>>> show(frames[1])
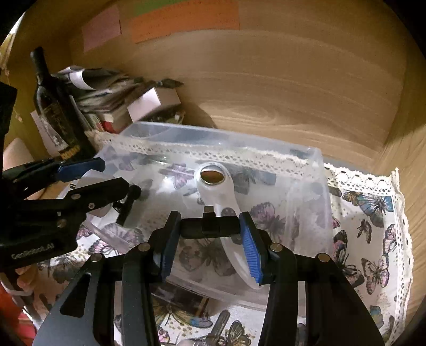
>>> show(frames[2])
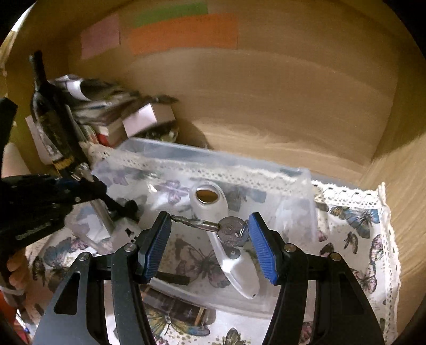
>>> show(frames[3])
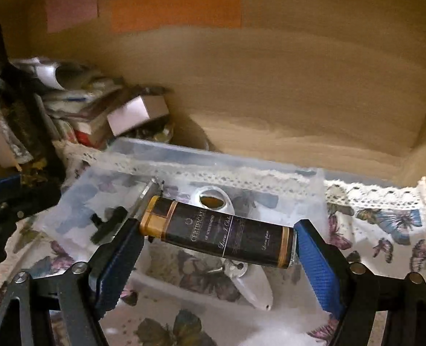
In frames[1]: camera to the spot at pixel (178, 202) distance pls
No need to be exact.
21 centimeters
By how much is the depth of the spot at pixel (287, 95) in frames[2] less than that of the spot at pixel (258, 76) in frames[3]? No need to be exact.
7 centimeters
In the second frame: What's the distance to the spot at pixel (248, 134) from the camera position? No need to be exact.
30 centimeters
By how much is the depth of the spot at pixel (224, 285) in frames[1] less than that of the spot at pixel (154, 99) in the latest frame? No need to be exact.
19 centimeters
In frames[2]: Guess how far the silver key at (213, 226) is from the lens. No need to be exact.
12 centimeters
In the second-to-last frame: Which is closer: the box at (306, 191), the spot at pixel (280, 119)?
the box at (306, 191)
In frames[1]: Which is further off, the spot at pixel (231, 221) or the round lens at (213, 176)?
the round lens at (213, 176)
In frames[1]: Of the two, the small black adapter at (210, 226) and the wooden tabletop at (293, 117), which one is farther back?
the wooden tabletop
